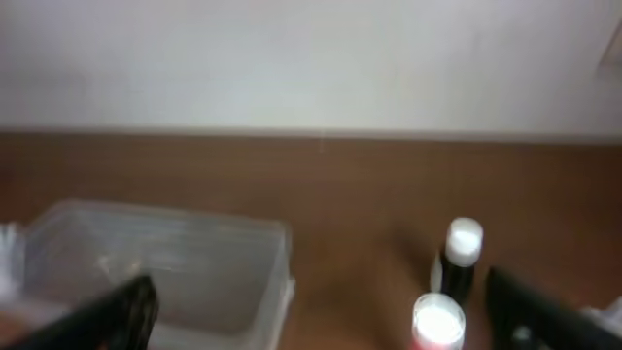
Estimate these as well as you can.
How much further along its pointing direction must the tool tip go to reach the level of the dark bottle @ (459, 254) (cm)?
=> 17.4 cm
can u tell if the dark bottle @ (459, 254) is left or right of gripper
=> right
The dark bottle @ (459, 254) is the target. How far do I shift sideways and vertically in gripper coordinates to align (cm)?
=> 14.5 cm to the right / 12.6 cm down
